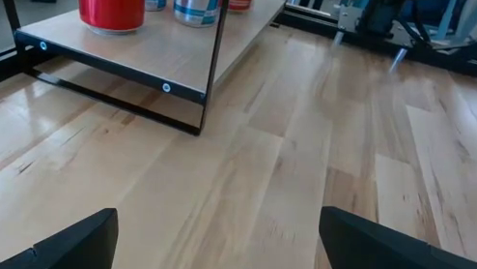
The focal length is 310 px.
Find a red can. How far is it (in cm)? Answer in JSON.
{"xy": [110, 9], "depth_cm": 29.8}
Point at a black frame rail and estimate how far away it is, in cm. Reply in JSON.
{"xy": [24, 40], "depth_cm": 29.7}
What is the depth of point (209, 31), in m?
0.369
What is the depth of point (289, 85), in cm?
39.7
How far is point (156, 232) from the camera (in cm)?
20.3
